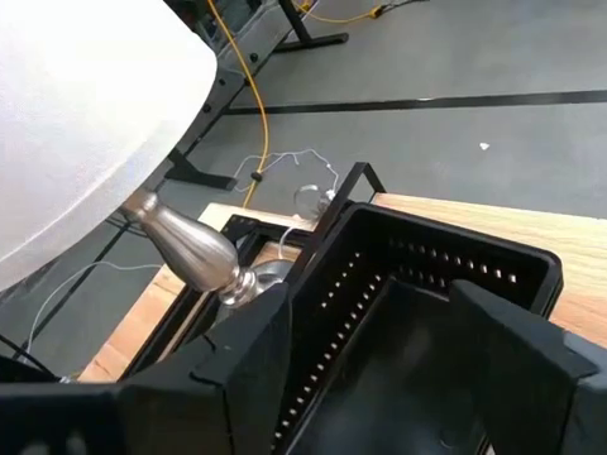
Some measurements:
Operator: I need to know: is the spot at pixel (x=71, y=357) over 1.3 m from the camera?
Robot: Yes.
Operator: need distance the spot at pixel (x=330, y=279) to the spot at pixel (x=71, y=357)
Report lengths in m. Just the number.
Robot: 2.18
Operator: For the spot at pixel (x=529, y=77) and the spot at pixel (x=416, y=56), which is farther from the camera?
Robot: spot at pixel (x=416, y=56)
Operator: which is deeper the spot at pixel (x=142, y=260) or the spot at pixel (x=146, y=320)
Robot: spot at pixel (x=142, y=260)
